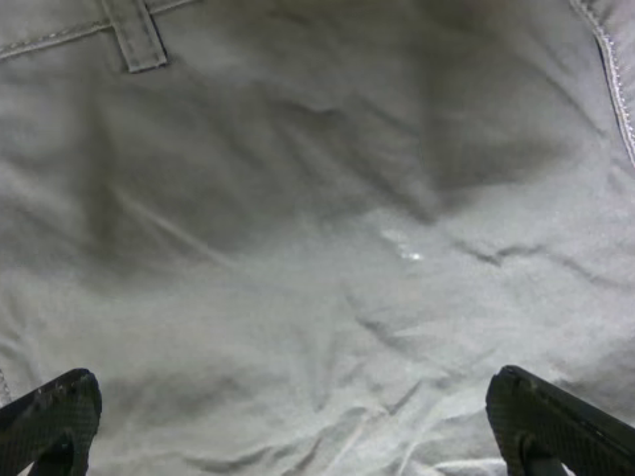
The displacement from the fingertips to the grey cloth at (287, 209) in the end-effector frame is 0.00 m to the left, 0.02 m up and 0.07 m forward.
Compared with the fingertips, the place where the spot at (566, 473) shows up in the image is lower.
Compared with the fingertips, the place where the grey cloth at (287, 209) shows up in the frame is higher.
